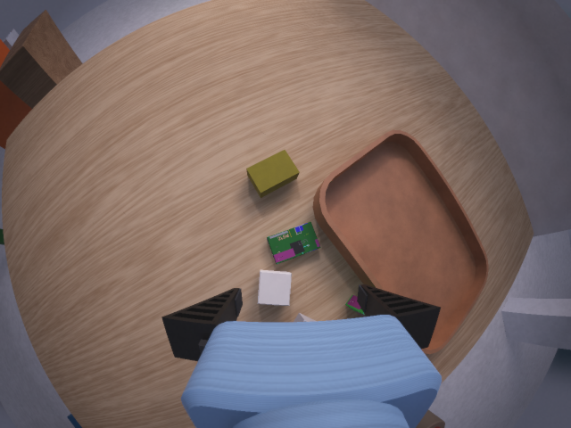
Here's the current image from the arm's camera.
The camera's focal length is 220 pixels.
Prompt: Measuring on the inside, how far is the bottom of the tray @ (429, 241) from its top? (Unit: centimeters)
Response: 3.0 cm

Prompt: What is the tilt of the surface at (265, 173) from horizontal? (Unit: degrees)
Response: 0°

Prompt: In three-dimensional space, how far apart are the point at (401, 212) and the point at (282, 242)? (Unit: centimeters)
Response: 19.9 cm

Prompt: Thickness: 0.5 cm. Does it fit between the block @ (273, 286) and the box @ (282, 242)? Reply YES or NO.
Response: YES

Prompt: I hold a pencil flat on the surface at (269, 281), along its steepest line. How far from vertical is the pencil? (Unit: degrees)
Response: 90°

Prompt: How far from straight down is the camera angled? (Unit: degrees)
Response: 13°

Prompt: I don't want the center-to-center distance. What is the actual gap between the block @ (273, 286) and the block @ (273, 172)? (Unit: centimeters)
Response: 10.0 cm

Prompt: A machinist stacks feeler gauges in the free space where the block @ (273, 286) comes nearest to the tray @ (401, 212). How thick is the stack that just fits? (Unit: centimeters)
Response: 7.4 cm

